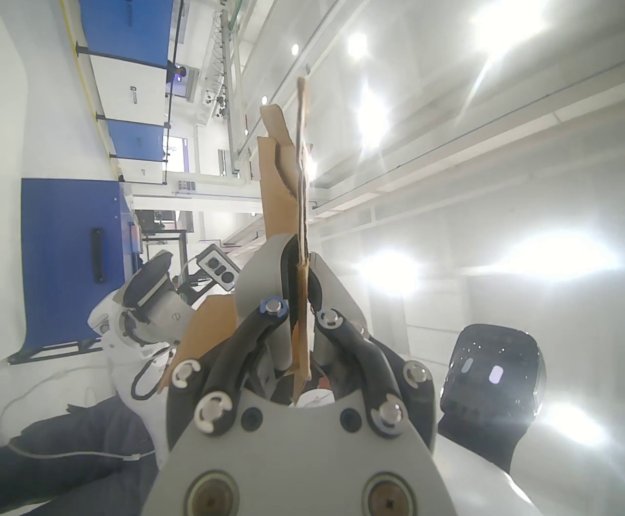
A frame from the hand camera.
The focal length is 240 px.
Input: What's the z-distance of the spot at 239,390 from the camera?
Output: About 6.6 centimeters from the camera.
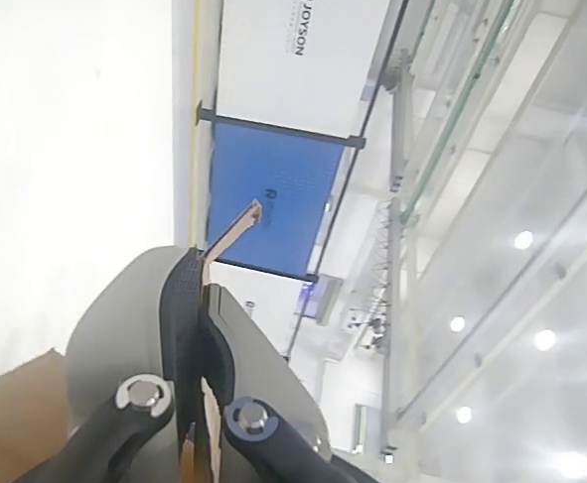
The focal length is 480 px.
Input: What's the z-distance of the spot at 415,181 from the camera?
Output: About 668.7 centimeters from the camera.
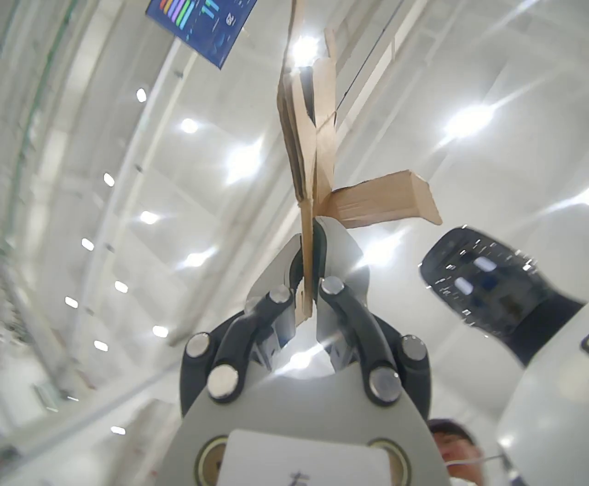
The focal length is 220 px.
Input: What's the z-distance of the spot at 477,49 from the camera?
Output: About 282.9 centimeters from the camera.
